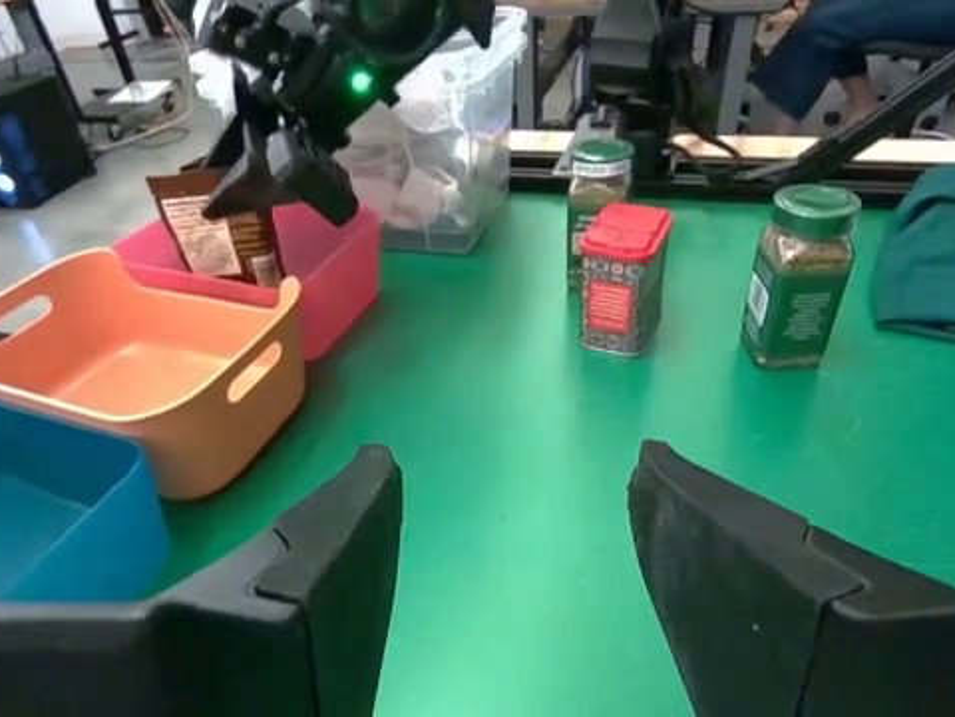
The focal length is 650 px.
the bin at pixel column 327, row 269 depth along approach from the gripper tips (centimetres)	37.5
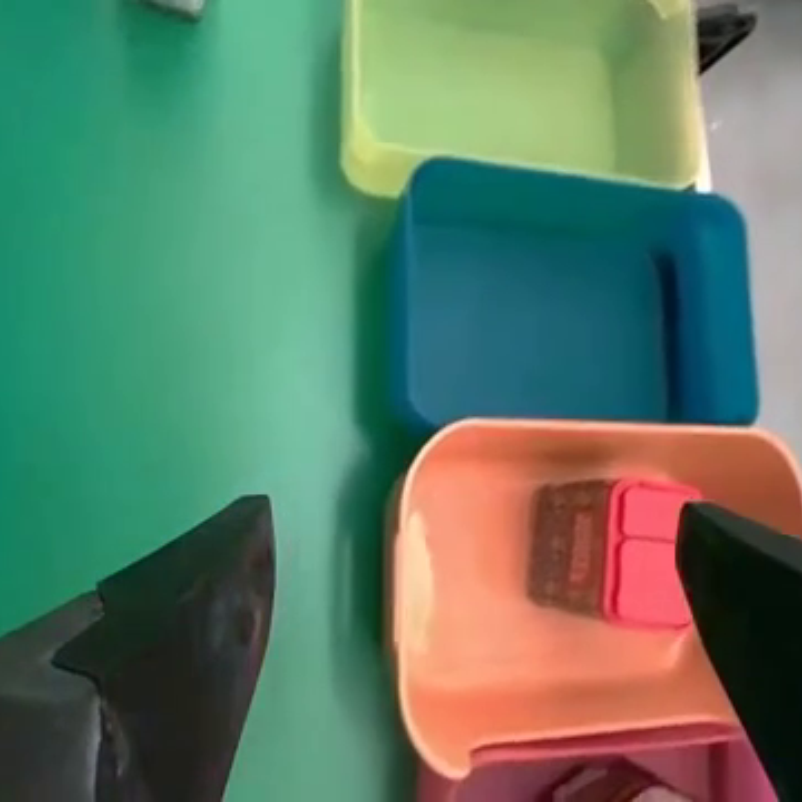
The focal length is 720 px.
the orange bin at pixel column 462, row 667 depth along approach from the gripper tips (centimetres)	19.9
